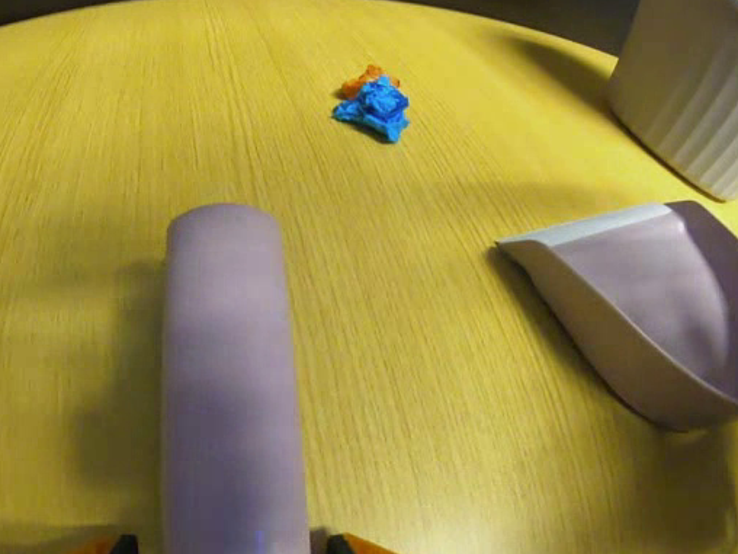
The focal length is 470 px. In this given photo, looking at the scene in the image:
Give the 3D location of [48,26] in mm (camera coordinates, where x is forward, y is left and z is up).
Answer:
(312, 272, 298)

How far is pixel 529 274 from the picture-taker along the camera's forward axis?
227mm

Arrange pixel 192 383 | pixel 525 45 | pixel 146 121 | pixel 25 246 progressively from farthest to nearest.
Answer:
pixel 525 45 → pixel 146 121 → pixel 25 246 → pixel 192 383

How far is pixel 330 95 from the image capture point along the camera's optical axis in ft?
0.95

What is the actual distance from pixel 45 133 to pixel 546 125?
35.9 centimetres

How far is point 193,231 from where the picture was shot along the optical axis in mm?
136

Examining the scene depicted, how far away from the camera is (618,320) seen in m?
0.18

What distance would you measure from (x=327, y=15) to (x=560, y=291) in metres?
0.36

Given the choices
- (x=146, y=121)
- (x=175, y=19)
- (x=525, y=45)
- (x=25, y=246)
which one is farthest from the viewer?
(x=525, y=45)

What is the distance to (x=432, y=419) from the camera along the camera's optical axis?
172mm

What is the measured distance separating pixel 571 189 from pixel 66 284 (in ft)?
1.01

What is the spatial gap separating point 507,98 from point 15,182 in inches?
14.28

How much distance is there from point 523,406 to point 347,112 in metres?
0.21

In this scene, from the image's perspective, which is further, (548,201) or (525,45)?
(525,45)

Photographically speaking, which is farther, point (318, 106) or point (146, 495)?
point (318, 106)

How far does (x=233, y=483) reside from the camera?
95 mm

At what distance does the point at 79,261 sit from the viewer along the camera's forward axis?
0.17 m

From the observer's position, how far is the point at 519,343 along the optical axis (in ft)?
0.67

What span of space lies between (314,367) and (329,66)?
0.856ft

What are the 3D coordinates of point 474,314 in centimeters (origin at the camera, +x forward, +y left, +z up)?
(20.8, -4.8, -1.8)

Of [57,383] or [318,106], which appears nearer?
[57,383]

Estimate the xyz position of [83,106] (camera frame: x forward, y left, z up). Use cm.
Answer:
(23.6, 16.6, 13.1)

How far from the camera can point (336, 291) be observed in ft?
0.64
